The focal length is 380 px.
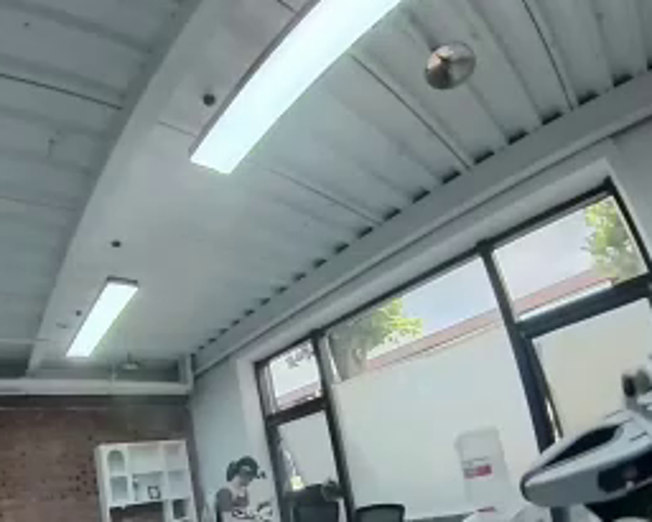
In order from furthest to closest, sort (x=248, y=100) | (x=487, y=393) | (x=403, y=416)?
(x=403, y=416)
(x=487, y=393)
(x=248, y=100)

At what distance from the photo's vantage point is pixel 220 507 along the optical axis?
2406mm

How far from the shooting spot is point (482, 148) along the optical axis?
8.134 feet

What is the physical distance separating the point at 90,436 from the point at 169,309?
5.893 feet

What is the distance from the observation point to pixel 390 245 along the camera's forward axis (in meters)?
2.882

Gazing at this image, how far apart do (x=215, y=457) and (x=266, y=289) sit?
2.115 m

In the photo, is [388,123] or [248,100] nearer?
[248,100]

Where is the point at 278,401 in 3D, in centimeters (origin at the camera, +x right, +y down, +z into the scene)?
(-49.3, 147.6, 388.5)

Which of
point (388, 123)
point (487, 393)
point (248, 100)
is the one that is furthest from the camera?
point (487, 393)

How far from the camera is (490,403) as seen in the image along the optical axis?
2516 mm

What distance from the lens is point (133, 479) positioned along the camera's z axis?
126.31 inches

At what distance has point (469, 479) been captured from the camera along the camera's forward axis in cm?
188.3

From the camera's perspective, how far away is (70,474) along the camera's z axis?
9.710 ft

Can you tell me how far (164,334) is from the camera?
3694mm

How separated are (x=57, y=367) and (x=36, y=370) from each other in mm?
234

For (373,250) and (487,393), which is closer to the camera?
(487,393)

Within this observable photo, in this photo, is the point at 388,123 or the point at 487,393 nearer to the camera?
the point at 388,123

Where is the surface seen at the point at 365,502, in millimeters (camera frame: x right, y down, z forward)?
(402, 2055, 2870)

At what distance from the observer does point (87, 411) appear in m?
3.492

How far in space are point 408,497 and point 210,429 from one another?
2487 mm

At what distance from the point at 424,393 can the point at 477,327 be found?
2.154 feet

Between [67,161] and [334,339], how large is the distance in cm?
263.9

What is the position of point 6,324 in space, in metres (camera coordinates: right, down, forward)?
(-2.718, 0.341, 2.650)
